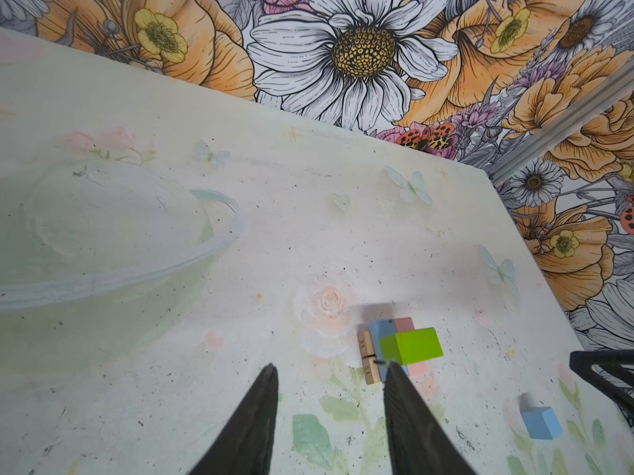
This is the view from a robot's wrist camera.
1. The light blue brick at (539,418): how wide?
4.1 centimetres.
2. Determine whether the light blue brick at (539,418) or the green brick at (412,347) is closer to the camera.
The green brick.
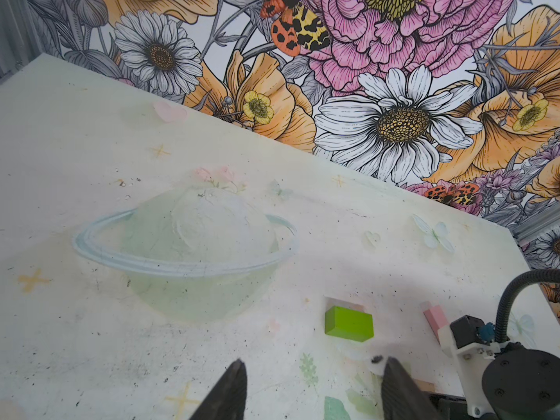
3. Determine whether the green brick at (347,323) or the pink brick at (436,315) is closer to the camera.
The green brick.
